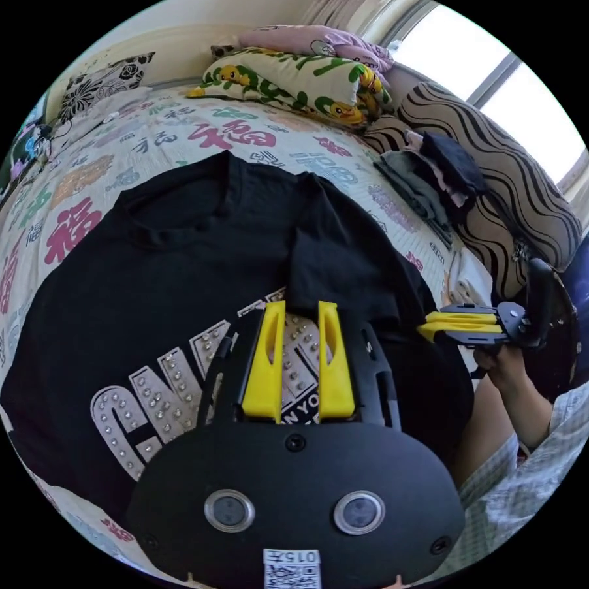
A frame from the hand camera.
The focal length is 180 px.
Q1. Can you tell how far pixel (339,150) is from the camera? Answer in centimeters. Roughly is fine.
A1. roughly 63 cm

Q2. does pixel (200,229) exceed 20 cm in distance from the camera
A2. yep

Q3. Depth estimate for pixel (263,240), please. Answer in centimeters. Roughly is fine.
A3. roughly 29 cm

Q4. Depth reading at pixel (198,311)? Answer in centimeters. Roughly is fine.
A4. roughly 23 cm

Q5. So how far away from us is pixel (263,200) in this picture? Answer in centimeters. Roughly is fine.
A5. roughly 33 cm

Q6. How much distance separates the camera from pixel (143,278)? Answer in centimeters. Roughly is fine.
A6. roughly 21 cm

